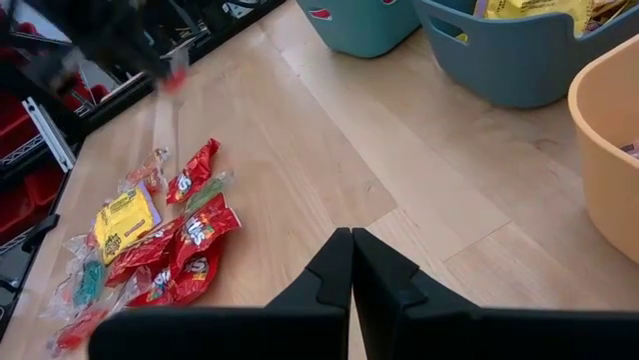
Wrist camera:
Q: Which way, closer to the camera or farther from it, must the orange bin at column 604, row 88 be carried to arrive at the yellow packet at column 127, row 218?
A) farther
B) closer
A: A
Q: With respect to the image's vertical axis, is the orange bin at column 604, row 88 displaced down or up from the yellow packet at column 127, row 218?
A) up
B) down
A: A
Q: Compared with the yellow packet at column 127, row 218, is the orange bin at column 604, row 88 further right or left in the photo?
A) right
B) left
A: A
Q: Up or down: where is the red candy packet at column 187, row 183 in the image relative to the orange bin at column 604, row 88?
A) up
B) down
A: B
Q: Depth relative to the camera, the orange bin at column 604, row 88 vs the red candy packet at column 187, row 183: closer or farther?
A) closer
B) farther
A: A
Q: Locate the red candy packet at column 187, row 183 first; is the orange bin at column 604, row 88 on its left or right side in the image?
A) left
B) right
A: B
